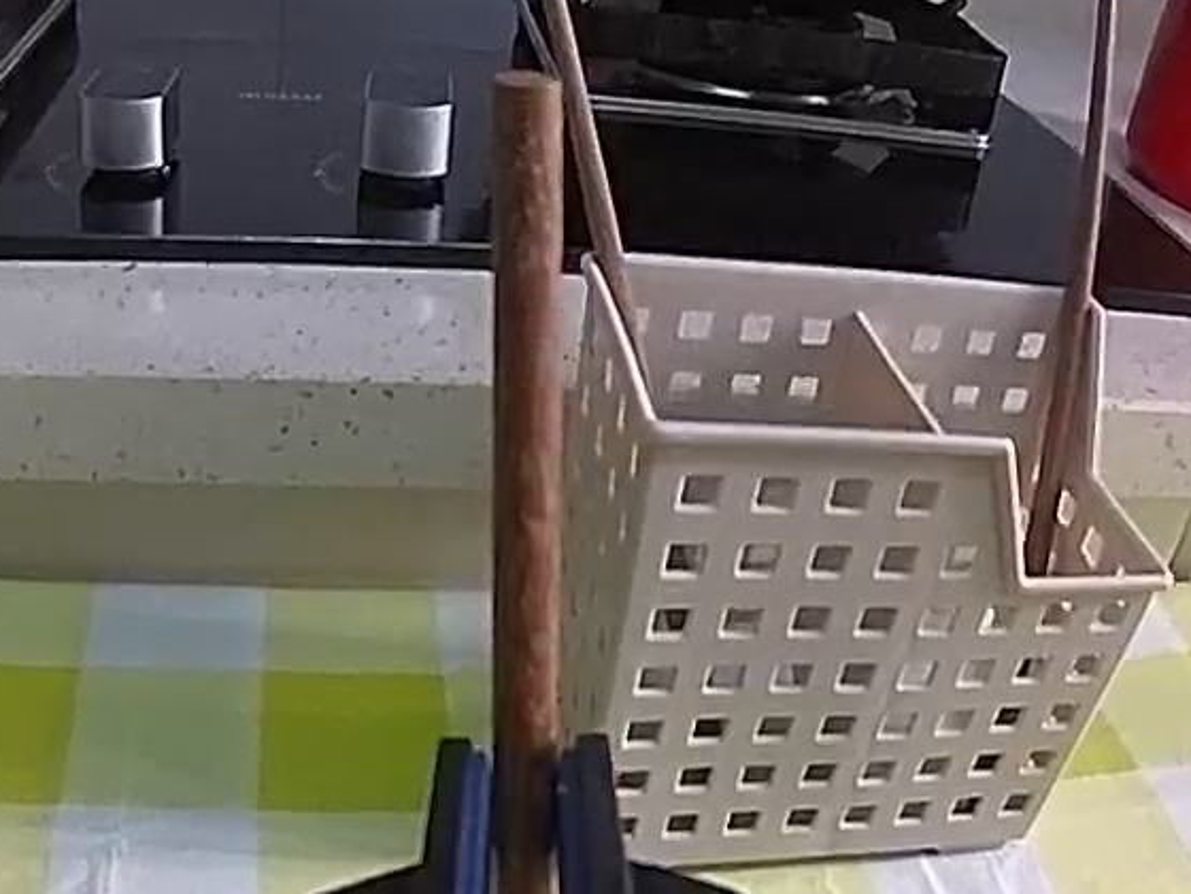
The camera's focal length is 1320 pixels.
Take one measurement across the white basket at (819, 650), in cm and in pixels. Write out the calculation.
Actual size ≈ 16.0 cm
Edges: (863, 854), (868, 275)
Apparent size = √((868 - 863)² + (854 - 275)²) = 579 px
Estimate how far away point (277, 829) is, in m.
0.35
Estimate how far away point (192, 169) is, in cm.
47.4
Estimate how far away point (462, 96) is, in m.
0.57
